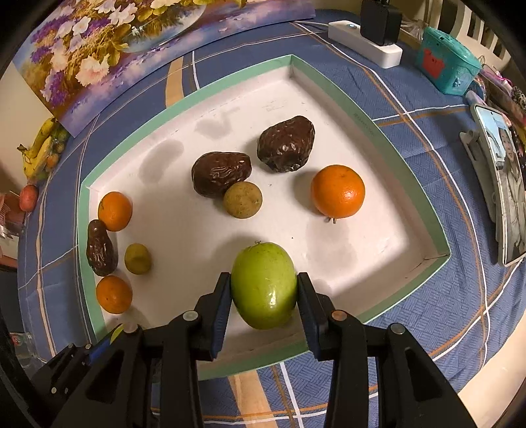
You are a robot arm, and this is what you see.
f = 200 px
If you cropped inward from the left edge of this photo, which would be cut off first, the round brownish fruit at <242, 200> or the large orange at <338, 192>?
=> The round brownish fruit.
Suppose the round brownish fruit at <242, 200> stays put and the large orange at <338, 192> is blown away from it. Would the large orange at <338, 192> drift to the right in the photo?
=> Yes.
